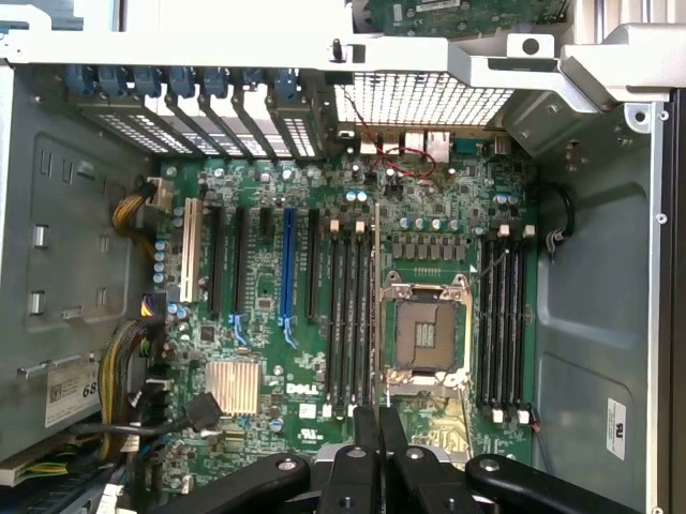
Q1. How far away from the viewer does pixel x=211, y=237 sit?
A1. 36.0 cm.

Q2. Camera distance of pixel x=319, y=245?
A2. 35.7 cm.

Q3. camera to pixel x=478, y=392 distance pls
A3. 34.7 cm.

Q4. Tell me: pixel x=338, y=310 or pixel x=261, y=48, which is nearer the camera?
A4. Pixel x=261, y=48.

